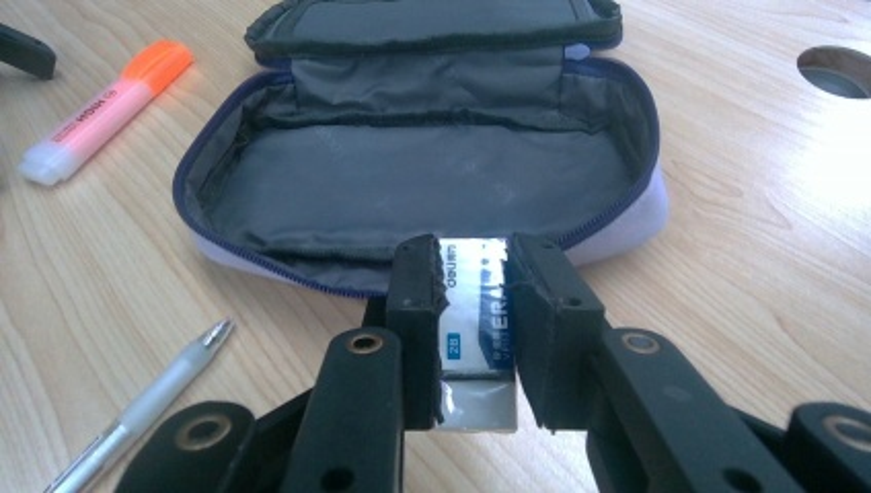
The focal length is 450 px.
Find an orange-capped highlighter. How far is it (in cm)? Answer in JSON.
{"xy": [68, 148], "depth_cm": 24.3}
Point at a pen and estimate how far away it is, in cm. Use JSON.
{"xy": [153, 401], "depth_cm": 17.4}
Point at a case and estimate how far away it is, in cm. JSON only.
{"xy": [434, 118], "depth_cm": 24.6}
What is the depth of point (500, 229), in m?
0.20
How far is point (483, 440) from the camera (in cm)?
16.9
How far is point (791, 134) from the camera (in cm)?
24.3
